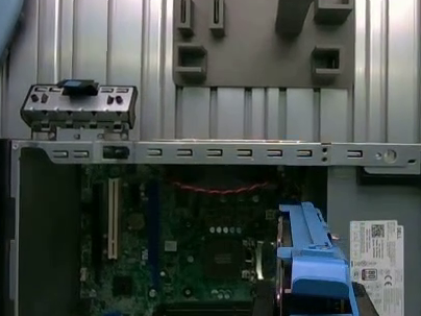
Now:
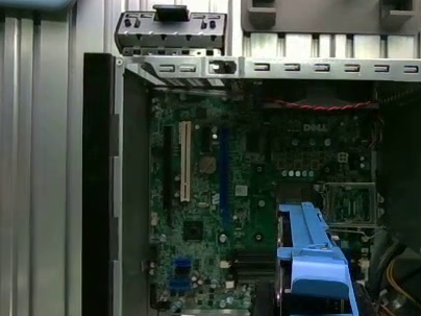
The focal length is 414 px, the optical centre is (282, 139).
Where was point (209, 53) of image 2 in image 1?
[117, 128]
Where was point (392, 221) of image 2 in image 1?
hidden
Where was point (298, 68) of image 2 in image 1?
[190, 153]
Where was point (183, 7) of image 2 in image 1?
[90, 83]
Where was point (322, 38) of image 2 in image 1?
[254, 91]
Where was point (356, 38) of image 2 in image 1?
[289, 91]
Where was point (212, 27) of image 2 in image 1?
[118, 102]
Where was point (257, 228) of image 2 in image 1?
[187, 283]
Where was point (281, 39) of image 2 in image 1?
[214, 92]
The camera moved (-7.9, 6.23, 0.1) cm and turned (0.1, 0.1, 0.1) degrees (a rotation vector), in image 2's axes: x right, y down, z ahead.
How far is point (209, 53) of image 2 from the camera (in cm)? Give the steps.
In image 1: (117, 128)
Lens distortion: small
With the camera's turn undone = (117, 128) rotated by (-0.1, -0.1, -0.1) degrees = (116, 129)
Shift in x = 116 - 209 = -93 px
Pixels from centre = 116 - 282 = -166 px
Depth = (focal length * move right - pixels from centre * move ahead) / shift = (414 * (-7.9) - (-166) * 0.1) / (-93) = (-3270.6 - (-16.6)) / (-93) = -3254 / (-93) = 35.0 cm
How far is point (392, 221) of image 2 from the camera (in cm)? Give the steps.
In image 1: hidden, so can't triangulate
Depth by eye ~ 40.9 cm
